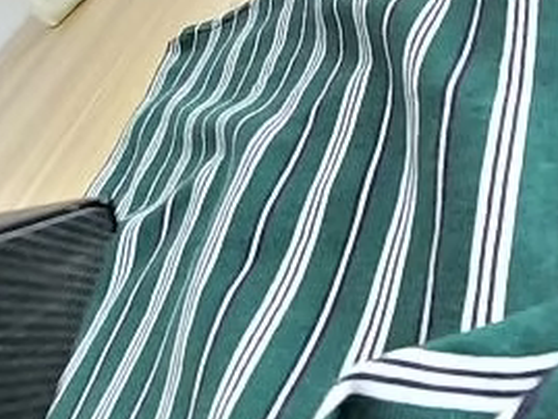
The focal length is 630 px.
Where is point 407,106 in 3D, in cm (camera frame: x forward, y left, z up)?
(20.6, -4.3, 3.4)

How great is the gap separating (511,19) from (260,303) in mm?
123

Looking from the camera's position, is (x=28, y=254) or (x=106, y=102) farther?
(x=106, y=102)

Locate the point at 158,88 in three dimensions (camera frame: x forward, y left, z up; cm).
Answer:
(40.0, 7.2, 7.5)

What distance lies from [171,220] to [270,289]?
94 millimetres

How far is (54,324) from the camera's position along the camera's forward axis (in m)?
0.09

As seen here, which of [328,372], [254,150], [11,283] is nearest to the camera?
[11,283]

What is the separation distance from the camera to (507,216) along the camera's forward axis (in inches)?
5.93

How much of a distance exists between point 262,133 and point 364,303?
120mm

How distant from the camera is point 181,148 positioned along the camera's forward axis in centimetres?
32.8

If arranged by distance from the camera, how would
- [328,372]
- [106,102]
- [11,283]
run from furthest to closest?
1. [106,102]
2. [328,372]
3. [11,283]

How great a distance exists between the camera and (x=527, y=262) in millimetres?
140

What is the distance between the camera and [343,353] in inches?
6.86

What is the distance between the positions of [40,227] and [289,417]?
114 millimetres

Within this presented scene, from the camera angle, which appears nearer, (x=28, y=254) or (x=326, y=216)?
(x=28, y=254)

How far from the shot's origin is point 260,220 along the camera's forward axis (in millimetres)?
242

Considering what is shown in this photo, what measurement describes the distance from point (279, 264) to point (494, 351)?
0.10m

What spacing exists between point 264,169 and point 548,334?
0.15 metres

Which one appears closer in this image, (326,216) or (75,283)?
(75,283)

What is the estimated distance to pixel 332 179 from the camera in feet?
0.72

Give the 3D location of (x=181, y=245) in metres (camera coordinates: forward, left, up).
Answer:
(0.275, 0.039, -0.014)

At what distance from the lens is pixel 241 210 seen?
0.26 meters

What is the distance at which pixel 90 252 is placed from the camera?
3.72 inches
